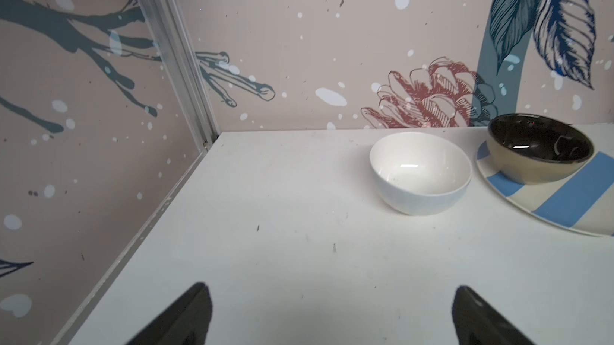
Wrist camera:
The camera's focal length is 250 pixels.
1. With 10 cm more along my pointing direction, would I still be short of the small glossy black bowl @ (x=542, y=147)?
yes
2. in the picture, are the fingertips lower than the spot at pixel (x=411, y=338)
no
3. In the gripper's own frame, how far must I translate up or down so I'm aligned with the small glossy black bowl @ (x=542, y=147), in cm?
6.5 cm down
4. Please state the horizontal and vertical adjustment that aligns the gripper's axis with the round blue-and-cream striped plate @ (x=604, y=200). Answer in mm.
342 mm to the right, 104 mm down
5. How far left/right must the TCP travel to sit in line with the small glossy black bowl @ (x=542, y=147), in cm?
29.5 cm to the right
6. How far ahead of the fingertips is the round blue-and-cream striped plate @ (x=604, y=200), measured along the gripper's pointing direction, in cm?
about 19.3 cm
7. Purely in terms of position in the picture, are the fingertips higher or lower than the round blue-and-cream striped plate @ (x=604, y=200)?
lower
